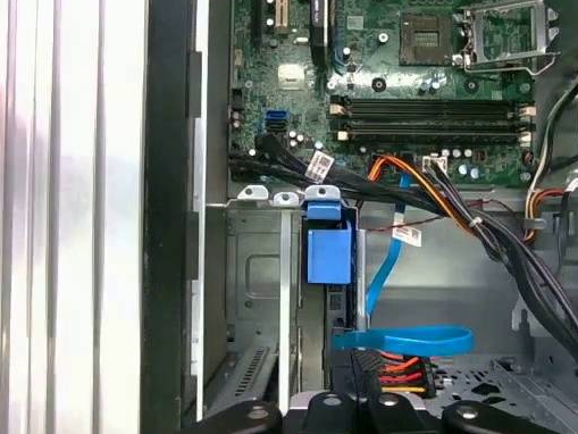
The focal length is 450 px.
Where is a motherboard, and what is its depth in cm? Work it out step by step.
Location: (357, 39)
Edge pixels: (232, 48), (530, 53)
Span in pixels = √((530 - 232)² + (53 - 48)²) = 298 px
Physical span ≈ 23.4 cm
Depth = focal length · physical span / span in pixels = 450 · 23.4 / 298 = 35.3 cm
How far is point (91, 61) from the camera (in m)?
0.387
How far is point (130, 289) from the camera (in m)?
0.378
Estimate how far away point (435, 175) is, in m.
0.326
